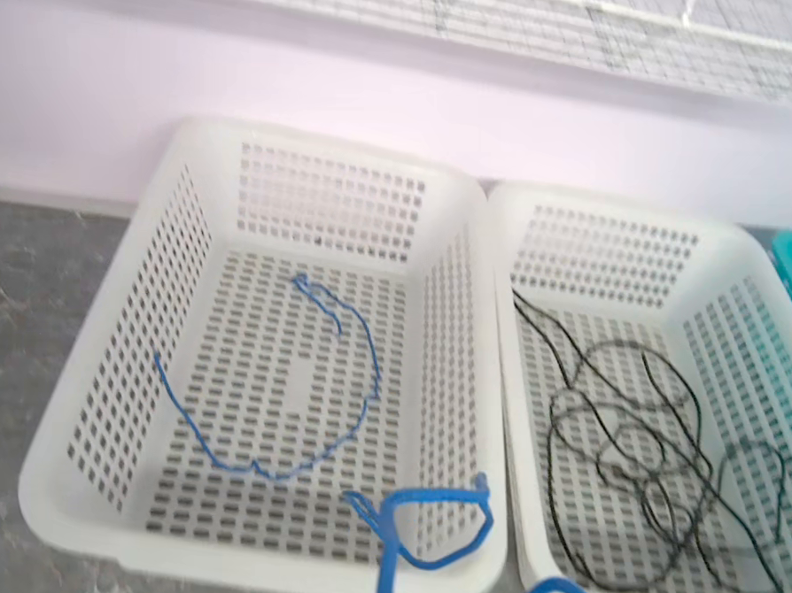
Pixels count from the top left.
Operator: Can you estimate how wide the white basket at x=267, y=204 actually is?
(1) 0.267 metres (2) 0.090 metres (3) 0.155 metres
Robot: 1
Operator: Say the depth of the white basket at x=267, y=204.
(1) 0.546 metres (2) 0.254 metres
Robot: 1
